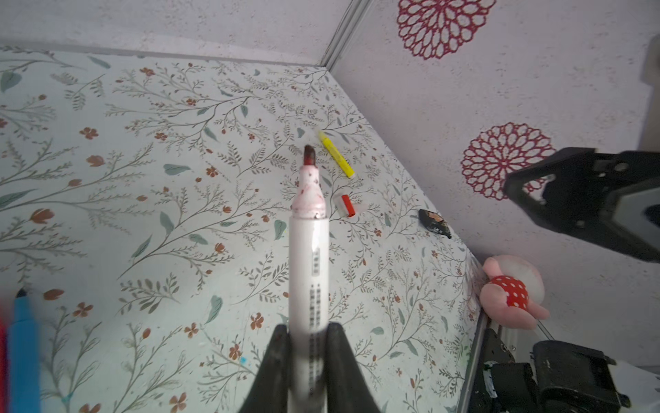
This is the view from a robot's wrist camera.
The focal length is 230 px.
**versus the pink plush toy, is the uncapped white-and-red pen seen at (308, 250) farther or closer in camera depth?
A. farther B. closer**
B

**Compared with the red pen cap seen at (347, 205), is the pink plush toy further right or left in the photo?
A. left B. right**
B

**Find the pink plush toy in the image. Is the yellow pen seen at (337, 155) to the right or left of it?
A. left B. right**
A

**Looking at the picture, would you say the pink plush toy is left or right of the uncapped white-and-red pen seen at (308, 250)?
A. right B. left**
A

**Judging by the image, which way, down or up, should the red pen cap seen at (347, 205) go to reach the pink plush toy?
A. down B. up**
A

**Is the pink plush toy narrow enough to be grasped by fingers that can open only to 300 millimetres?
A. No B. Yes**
B

